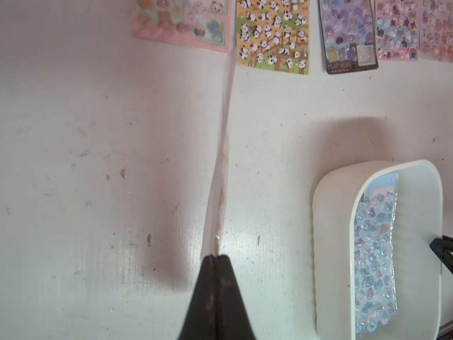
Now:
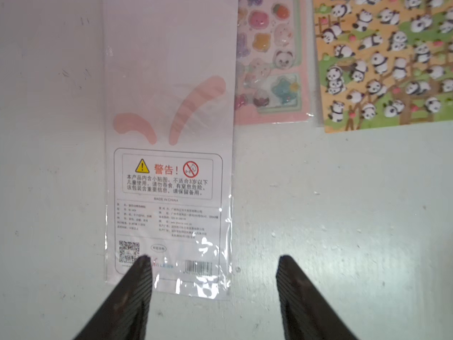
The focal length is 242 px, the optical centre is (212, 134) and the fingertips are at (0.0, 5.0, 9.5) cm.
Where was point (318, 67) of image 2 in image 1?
[236, 21]
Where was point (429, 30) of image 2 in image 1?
[291, 21]
